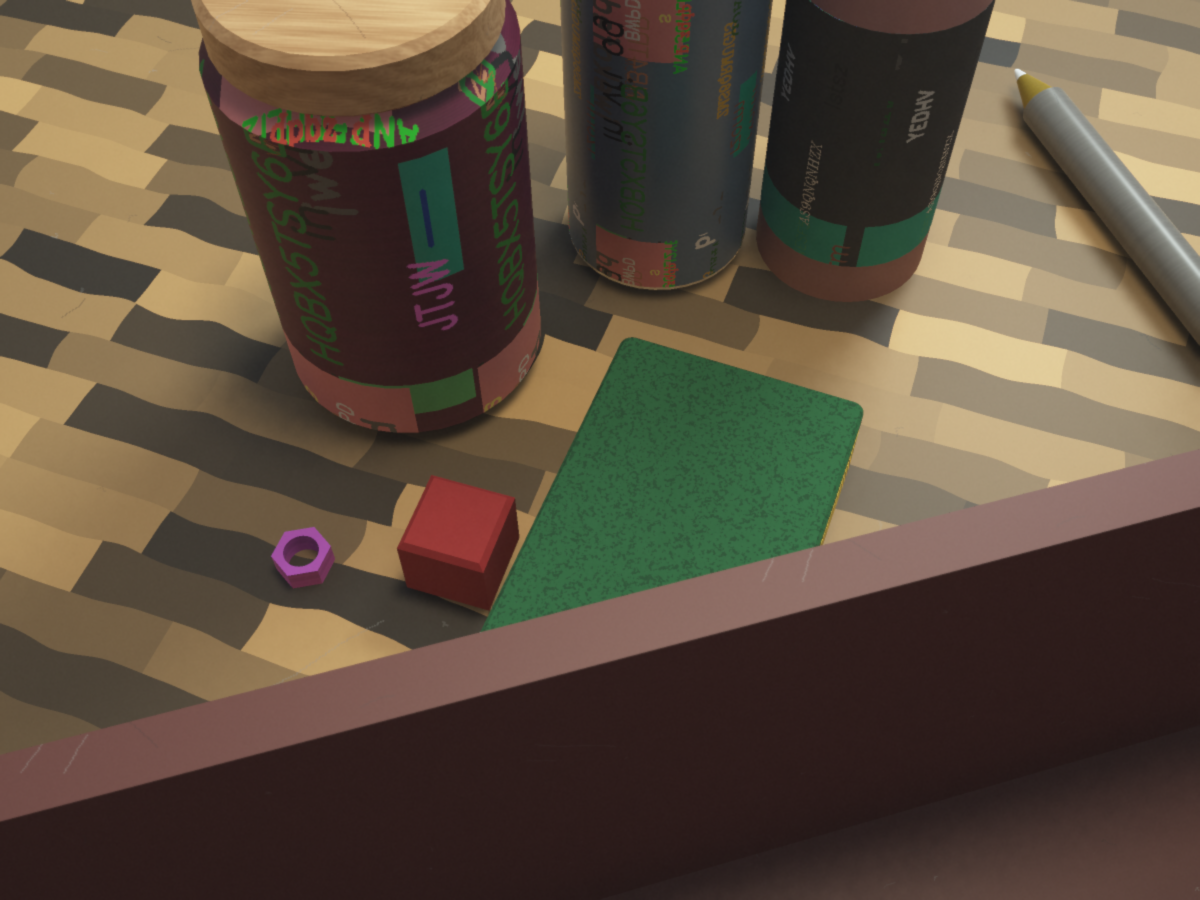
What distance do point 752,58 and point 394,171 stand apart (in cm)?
10.3

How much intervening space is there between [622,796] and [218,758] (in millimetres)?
80

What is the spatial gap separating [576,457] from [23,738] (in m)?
0.145

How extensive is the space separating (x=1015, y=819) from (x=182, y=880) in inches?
7.05

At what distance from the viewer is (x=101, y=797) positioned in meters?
0.173

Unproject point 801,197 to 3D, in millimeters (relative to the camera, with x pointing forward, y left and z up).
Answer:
(353, -55, 68)

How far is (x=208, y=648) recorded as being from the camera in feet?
1.039

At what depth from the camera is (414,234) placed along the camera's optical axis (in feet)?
0.939

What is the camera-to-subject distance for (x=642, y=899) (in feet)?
0.915

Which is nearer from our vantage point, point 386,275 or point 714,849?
point 714,849

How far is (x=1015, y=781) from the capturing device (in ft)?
0.962

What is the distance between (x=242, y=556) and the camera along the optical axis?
331mm

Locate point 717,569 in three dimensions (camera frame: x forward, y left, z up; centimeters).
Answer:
(29.9, -2.7, -2.8)

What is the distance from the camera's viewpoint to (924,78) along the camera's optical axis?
31.2 centimetres

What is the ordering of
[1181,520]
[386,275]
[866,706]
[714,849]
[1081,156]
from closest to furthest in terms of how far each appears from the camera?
[1181,520], [866,706], [714,849], [386,275], [1081,156]

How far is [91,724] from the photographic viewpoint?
306 mm

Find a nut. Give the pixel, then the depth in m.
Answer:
(296, 545), 0.329 m

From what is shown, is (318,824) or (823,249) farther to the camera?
(823,249)
